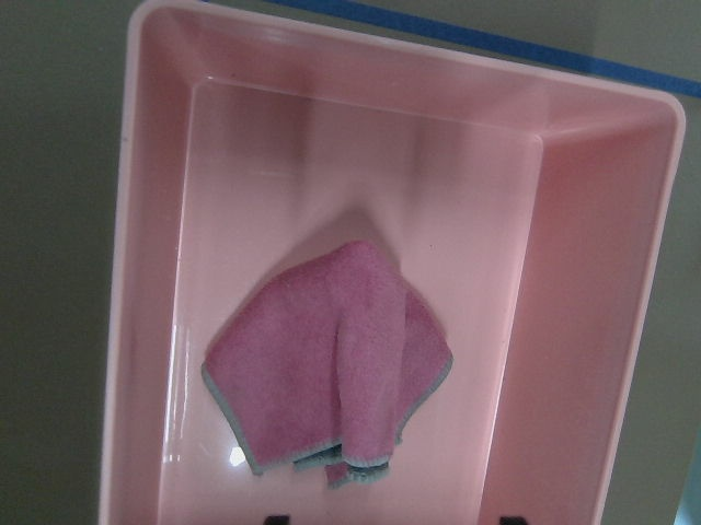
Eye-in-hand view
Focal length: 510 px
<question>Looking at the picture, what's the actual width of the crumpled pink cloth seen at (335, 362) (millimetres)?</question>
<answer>About 144 millimetres.</answer>
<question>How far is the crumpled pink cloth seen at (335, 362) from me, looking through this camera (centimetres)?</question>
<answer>About 29.4 centimetres.</answer>
